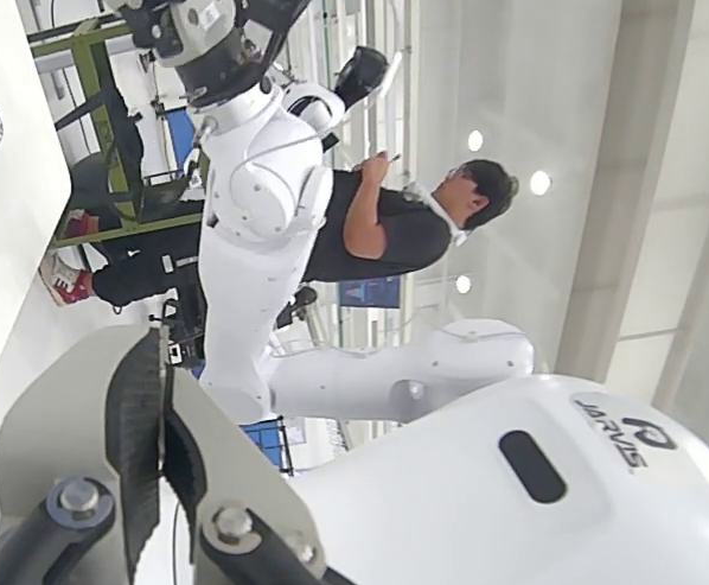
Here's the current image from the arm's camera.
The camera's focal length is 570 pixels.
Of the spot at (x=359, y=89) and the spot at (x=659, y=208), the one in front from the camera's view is the spot at (x=359, y=89).
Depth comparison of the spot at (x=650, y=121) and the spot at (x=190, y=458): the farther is the spot at (x=650, y=121).
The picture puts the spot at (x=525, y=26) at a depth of 501 centimeters.
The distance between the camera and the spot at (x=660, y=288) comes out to 431 centimeters.
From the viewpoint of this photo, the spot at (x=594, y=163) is 460 centimeters away.
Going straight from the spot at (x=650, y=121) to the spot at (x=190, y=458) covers 451 centimeters.
